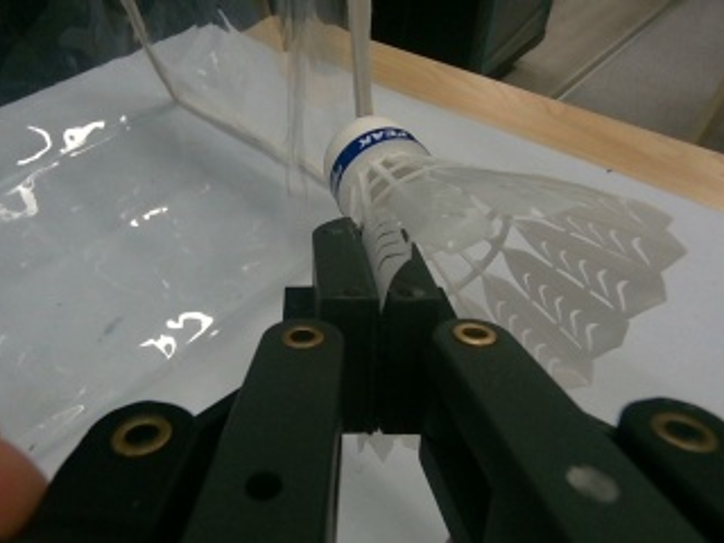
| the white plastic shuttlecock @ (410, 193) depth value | 13 cm |
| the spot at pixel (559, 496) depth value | 5 cm |
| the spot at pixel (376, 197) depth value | 14 cm |
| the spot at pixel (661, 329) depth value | 24 cm |
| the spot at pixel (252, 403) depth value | 6 cm |
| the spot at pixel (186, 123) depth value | 36 cm |
